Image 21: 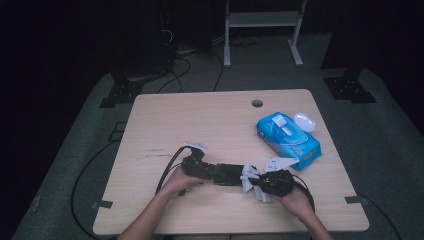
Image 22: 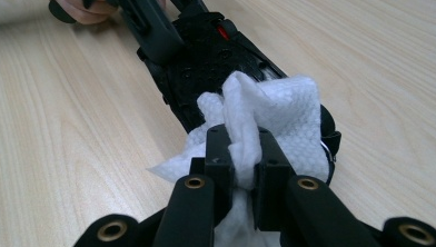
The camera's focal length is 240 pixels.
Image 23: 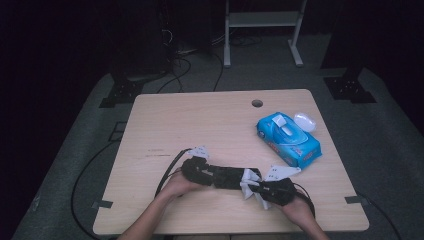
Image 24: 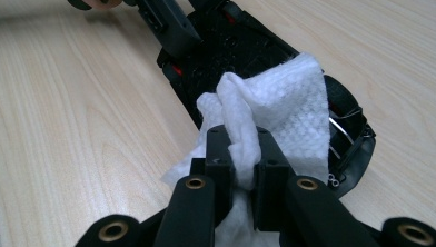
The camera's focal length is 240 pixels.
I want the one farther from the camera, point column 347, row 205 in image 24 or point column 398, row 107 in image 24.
Point column 398, row 107 in image 24

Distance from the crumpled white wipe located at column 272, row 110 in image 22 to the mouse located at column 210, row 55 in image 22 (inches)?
2.9 inches

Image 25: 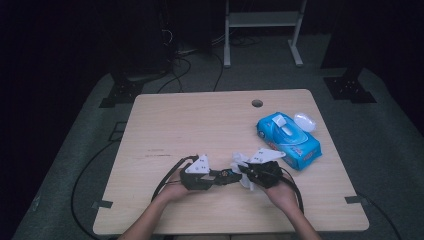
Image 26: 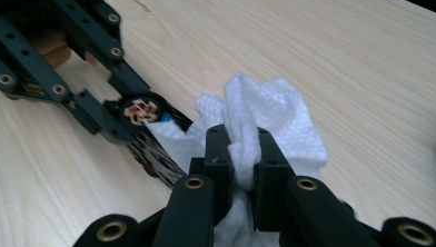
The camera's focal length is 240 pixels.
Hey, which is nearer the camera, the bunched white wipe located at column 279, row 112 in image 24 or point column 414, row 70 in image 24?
The bunched white wipe located at column 279, row 112 in image 24

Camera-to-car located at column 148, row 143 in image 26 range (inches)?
5.3 inches

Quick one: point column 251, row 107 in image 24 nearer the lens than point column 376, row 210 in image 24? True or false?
True

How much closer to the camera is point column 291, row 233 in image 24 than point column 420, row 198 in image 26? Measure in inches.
4.6 inches

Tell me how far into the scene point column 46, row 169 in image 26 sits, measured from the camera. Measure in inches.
6.7 inches

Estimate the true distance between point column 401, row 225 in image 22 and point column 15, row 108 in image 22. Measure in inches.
9.5 inches

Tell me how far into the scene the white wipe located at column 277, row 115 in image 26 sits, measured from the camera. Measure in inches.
4.8 inches

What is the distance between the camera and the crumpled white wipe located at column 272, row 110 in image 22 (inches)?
3.9 inches

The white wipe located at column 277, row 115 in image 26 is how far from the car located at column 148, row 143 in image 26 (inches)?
2.8 inches

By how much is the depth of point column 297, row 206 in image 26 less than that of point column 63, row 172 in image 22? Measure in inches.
3.5 inches

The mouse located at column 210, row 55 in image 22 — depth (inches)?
6.1 inches

